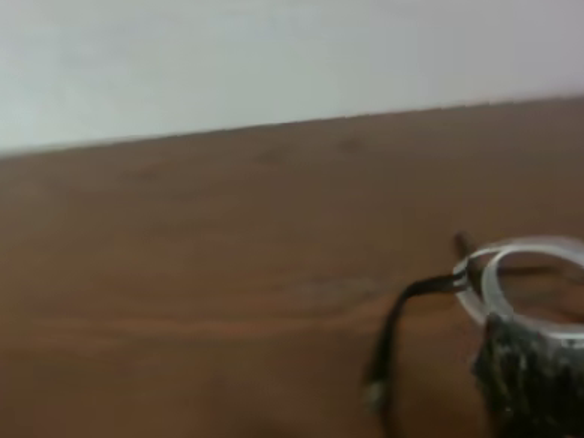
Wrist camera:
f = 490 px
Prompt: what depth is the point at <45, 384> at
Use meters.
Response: That's 0.295 meters.

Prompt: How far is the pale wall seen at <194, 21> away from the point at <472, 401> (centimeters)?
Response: Around 46.6 centimeters.

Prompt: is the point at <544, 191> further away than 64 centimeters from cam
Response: No.

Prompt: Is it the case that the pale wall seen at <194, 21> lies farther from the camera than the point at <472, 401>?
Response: Yes.

